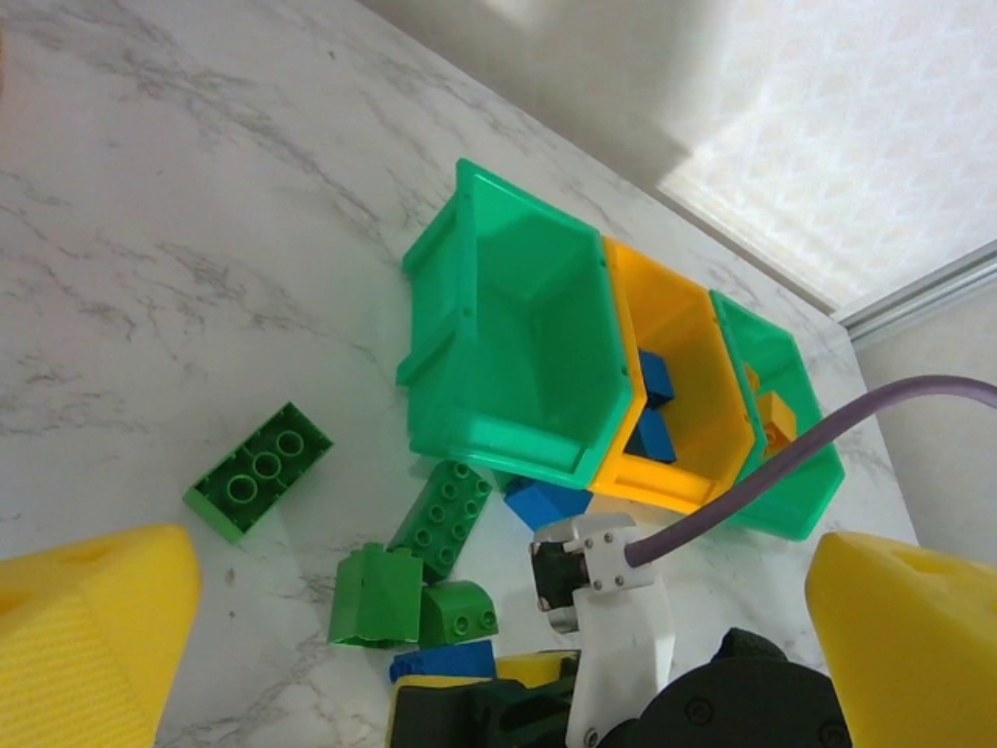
> To keep a tool well away from the blue brick located at (472, 661), on which side of the green block located at (240, 490) should it wait, right or left in the image?
left
> Which word should not go in the gap of 'in real life, the green block located at (240, 490) is ___ than the green bin located at (514, 370)', bigger or smaller?
bigger
> Which object has less sideways clearance from the picture's right border, the blue brick located at (472, 661) or the green block located at (240, 490)?
the blue brick
